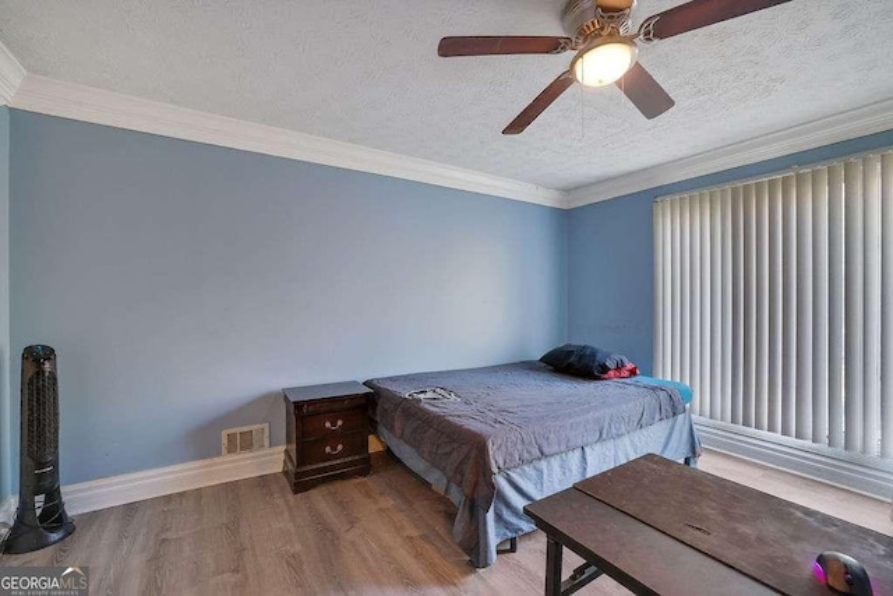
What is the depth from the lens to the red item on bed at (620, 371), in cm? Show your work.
Opposite edges: (601, 379), (637, 367)
True size across the line of sight ≈ 30.9 cm
Size in pixels = √((637 − 601)² + (379 − 367)²) = 38 px
Focal length ≈ 370 px
Depth = focal length × true size ÷ size in pixels = 370 × 30.9 ÷ 38 = 300.9 cm
